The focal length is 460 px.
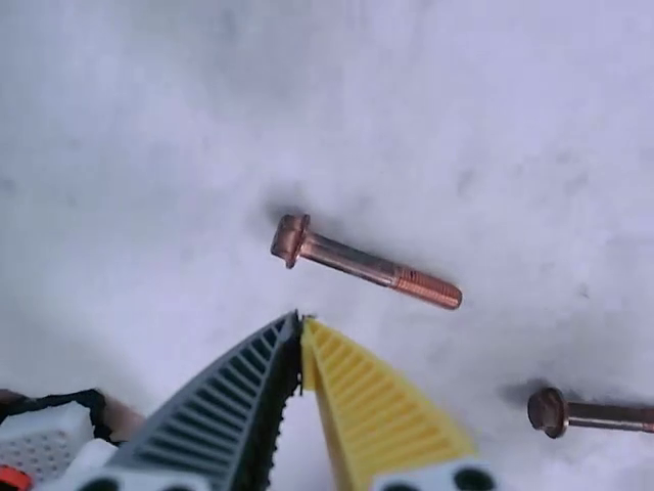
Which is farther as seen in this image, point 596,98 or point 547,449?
point 547,449

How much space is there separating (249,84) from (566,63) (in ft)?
0.323

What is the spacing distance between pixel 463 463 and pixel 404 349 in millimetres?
121

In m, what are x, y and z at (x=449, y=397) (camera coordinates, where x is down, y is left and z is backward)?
(0.069, -0.055, -0.212)

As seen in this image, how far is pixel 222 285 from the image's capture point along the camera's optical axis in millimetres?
193

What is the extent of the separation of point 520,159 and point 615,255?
53mm

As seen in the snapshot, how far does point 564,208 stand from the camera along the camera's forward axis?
16.2cm

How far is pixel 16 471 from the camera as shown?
23.5cm

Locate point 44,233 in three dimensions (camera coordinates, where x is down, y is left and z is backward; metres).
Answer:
(-0.005, 0.115, -0.188)

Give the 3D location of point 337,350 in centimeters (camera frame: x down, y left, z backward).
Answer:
(2.7, -0.2, -11.9)

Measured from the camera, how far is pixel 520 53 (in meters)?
0.139

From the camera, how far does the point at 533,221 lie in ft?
0.542

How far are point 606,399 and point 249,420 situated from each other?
0.592ft

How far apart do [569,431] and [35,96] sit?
260mm

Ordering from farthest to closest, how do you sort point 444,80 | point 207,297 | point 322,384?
point 207,297
point 444,80
point 322,384

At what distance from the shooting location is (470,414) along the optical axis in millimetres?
216

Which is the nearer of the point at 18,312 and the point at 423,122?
the point at 423,122

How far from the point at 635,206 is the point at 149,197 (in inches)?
6.85

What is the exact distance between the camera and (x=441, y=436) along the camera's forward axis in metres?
0.088

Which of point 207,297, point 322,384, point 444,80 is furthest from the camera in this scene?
point 207,297

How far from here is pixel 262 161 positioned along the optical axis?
0.165 m

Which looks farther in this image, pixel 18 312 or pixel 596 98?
pixel 18 312

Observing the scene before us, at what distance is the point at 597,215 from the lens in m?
0.162
